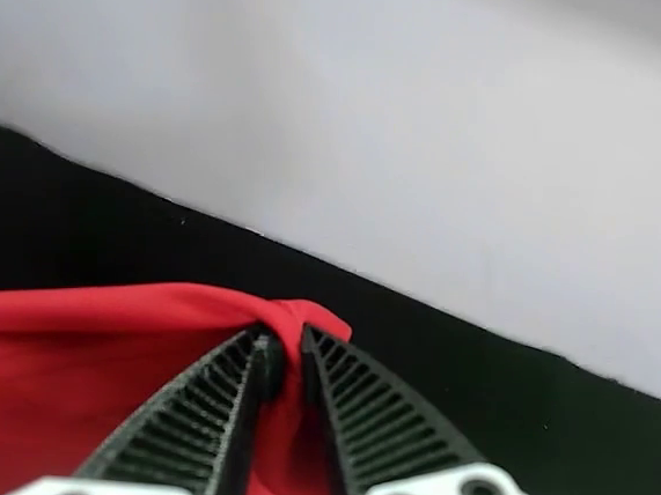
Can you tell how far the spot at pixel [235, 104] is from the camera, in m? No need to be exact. The camera is 0.30 m from the spot at pixel [235, 104].
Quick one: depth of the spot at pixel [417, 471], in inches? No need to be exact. 3 in or so.
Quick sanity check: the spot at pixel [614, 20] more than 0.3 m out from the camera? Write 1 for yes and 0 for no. 0
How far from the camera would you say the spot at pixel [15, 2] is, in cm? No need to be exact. Close to 28 cm.
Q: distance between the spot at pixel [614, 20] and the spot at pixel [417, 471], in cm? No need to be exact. 23 cm
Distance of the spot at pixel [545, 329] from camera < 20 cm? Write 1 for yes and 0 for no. 0
